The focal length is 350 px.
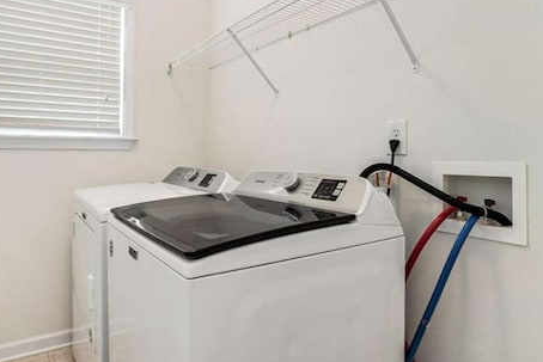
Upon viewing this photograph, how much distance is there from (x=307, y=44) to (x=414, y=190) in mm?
826

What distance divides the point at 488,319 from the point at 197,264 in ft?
2.96

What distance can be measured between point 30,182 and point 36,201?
0.12 meters

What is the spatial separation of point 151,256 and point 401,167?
90 centimetres

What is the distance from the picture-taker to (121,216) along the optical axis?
114 centimetres

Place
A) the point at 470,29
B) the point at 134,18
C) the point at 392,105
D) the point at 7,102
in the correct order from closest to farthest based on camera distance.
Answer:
the point at 470,29
the point at 392,105
the point at 7,102
the point at 134,18

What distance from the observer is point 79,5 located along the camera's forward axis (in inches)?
77.9

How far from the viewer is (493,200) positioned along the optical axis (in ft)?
3.65

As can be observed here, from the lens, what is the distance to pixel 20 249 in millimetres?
1923

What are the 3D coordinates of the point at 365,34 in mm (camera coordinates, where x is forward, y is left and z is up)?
(1384, -364, 580)

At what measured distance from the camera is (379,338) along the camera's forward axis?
3.61 ft

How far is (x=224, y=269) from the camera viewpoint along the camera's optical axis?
2.53 feet

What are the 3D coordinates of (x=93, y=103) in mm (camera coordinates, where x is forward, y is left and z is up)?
(2086, 1110, 486)

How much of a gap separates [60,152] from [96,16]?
2.86ft

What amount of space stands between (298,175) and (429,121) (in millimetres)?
476

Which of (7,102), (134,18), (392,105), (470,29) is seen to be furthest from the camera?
(134,18)

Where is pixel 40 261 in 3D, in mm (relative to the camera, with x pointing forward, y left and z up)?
(1982, 1343, -461)

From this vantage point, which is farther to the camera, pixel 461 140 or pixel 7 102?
pixel 7 102

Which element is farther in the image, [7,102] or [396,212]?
[7,102]

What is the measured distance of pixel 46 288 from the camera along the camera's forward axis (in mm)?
2012

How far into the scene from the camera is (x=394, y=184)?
1338 millimetres

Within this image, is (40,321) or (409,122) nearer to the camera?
(409,122)

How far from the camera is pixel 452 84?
1.15 meters
